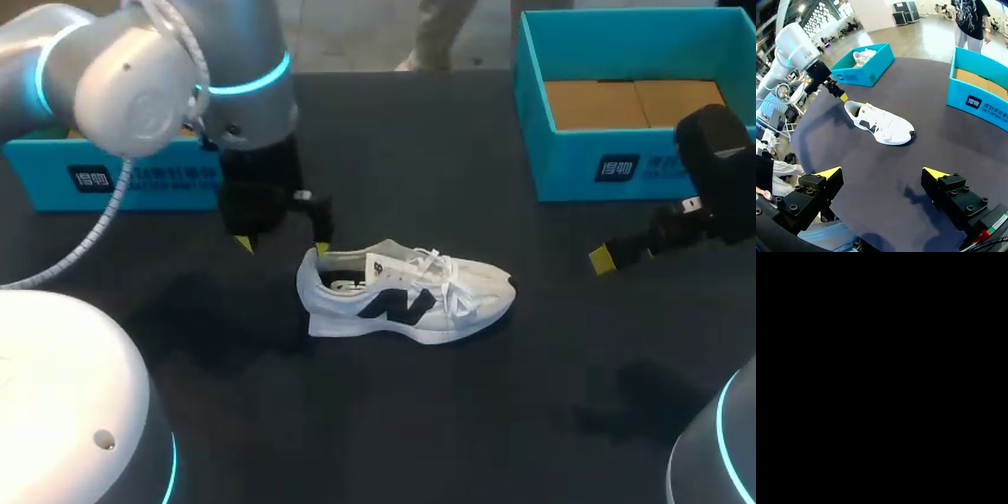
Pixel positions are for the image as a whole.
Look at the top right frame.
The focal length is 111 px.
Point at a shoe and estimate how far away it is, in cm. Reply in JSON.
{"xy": [883, 123], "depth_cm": 38.1}
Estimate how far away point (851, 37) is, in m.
4.59
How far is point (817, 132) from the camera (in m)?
0.61
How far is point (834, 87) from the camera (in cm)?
33.6
